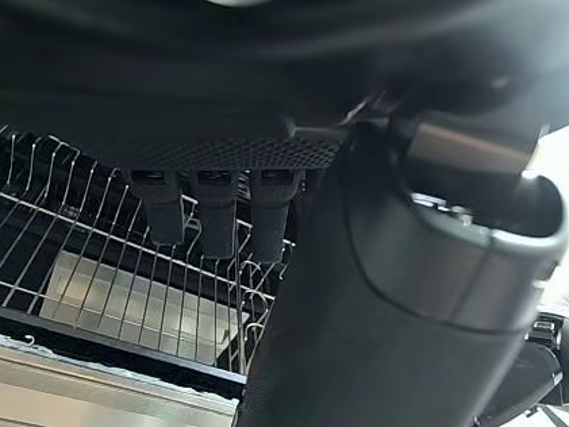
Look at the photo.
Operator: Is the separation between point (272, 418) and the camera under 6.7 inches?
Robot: yes
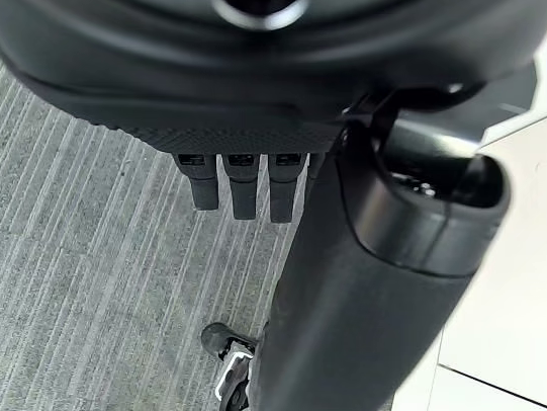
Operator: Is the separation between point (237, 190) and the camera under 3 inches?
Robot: no
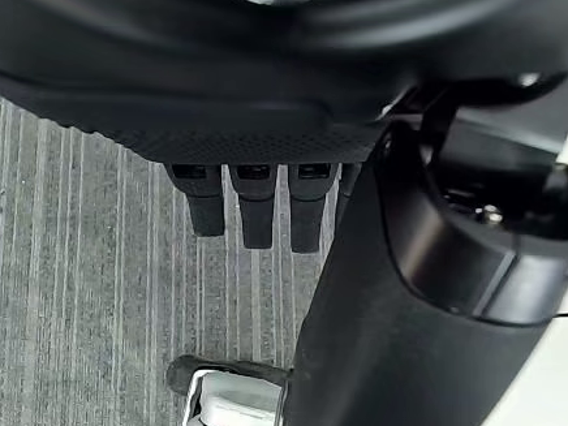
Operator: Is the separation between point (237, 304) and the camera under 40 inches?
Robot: yes
